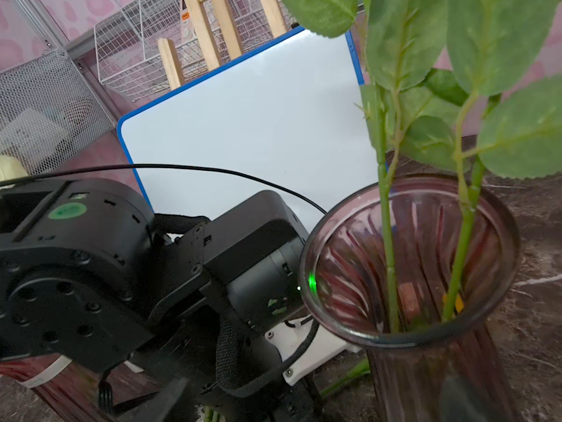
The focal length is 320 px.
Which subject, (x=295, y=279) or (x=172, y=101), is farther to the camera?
(x=172, y=101)

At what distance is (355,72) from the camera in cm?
30.8

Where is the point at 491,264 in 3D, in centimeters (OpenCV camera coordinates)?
(8.9, 2.1, 12.6)

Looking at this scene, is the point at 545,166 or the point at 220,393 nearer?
the point at 545,166

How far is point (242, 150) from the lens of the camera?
36.9 centimetres

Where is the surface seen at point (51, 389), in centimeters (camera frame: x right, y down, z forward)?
(-19.5, 14.3, 29.1)

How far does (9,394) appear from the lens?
58.7 cm

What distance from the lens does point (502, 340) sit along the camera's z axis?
11.09 inches

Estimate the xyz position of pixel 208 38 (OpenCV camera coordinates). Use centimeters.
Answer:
(-7.5, -17.2, 35.5)

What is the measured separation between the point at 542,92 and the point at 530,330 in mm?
264

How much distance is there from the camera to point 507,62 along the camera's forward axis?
0.11m

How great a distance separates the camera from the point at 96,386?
304 mm

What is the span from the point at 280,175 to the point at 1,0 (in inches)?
31.33

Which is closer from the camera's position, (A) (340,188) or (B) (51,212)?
(B) (51,212)

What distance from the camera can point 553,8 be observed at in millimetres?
97

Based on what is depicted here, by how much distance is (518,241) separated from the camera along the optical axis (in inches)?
4.48

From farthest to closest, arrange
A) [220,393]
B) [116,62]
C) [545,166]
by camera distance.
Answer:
1. [116,62]
2. [220,393]
3. [545,166]

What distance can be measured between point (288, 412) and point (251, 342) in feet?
0.19

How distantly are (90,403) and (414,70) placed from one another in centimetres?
36.0

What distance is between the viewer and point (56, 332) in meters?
0.15

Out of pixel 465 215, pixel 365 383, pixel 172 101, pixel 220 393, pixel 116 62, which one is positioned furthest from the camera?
pixel 116 62

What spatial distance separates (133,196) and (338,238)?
0.12 metres
